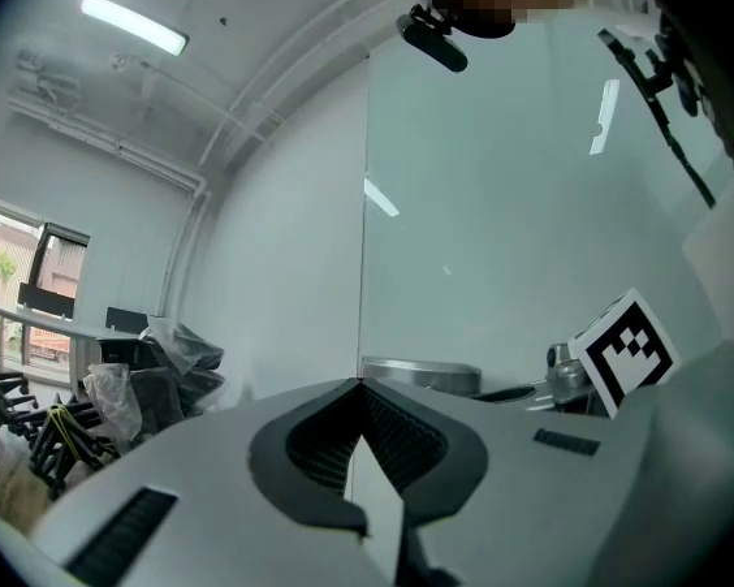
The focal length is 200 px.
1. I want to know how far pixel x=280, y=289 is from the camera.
38.9 inches
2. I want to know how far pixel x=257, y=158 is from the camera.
78.5 inches
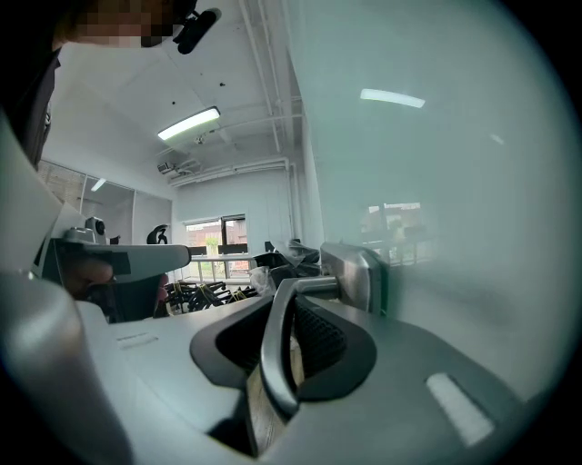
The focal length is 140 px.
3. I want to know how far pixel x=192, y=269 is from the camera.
143.9 inches
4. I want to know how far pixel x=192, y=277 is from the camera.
143.2 inches
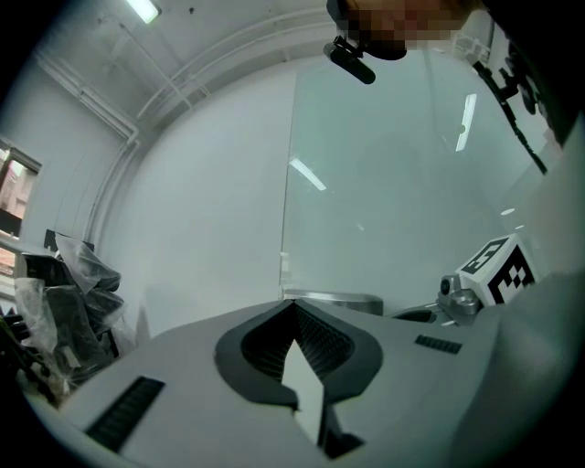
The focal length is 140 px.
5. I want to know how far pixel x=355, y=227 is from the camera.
10.3 inches
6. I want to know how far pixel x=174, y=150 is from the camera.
38.5 inches
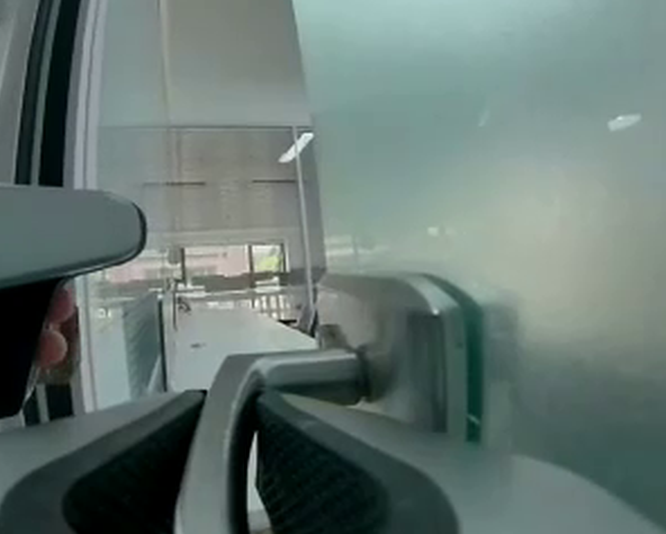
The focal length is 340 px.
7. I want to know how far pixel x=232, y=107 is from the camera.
114.2 inches
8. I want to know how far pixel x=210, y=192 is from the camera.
120.5 inches
